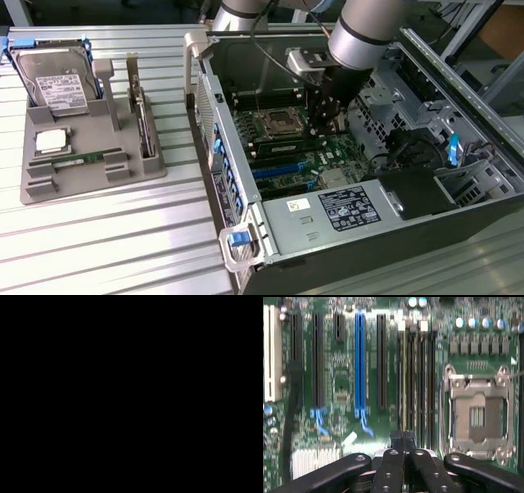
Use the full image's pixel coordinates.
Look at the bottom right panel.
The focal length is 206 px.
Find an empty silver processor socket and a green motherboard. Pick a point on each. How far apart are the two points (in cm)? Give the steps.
Empty silver processor socket: pixel (478, 414), depth ≈ 20.6 cm
Green motherboard: pixel (338, 364), depth ≈ 20.3 cm
Offset in the image plane ≈ 14.8 cm
Depth offset = 20.6 - 20.3 = 0.3 cm
Distance = sqrt(offset in the image plane^2 + depth offset^2) = sqrt(14.8^2 + 0.3^2) = 14.8 cm
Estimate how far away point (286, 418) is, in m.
0.19
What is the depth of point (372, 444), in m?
0.21
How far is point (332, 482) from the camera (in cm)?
8.4
